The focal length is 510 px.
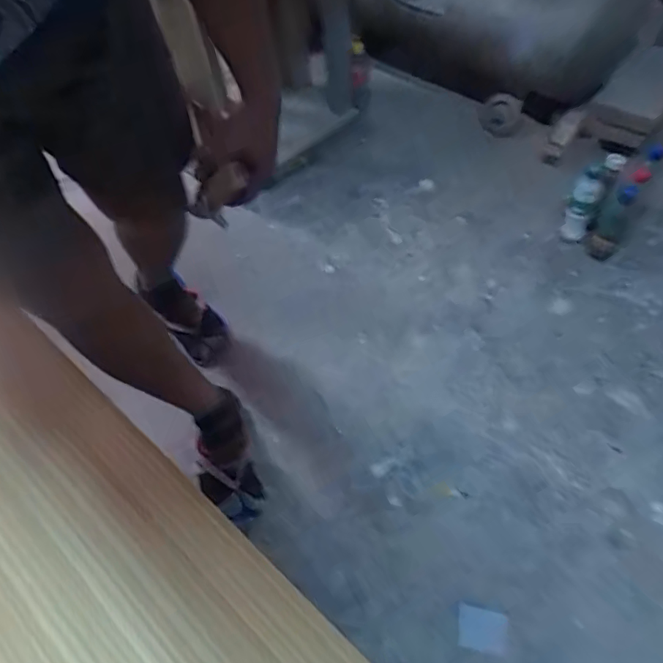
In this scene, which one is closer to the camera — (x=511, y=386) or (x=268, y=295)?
(x=511, y=386)

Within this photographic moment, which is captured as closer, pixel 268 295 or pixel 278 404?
pixel 278 404

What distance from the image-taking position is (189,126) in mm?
664

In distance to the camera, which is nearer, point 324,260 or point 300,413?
point 300,413

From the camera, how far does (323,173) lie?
5.331ft

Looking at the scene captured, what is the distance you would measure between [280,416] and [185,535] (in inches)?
23.58

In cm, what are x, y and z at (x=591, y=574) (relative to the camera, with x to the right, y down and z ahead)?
(41.5, 38.7, 81.6)

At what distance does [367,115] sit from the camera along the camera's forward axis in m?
1.742

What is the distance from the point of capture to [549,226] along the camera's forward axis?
4.324 ft

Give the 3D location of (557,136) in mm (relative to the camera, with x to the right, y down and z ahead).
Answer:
(627, -540, 1418)

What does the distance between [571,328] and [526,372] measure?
16.6 centimetres

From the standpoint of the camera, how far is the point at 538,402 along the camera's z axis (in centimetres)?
102.0

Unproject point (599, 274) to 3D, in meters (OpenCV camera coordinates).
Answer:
(0.616, -0.132, 1.175)

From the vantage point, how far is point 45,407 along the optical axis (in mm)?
535

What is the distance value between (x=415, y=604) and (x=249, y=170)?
2.323 feet

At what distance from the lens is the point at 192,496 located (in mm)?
465

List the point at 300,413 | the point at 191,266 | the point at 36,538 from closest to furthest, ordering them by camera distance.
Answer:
the point at 36,538 < the point at 300,413 < the point at 191,266

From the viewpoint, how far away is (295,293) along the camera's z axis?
1.243 metres

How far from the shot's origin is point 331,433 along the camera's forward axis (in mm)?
1003

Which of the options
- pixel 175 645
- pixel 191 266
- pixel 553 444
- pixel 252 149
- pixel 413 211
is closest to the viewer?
pixel 175 645

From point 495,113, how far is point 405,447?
1.096 meters

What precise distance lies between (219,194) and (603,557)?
2.698ft

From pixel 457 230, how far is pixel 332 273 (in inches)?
15.02
